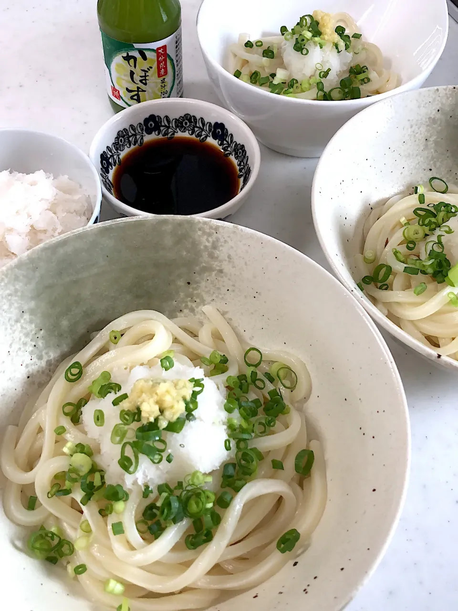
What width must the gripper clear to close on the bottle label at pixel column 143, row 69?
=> 5.4 centimeters
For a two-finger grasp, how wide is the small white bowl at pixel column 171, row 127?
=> 11.8 centimeters
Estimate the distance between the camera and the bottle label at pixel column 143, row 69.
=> 55.0 centimeters
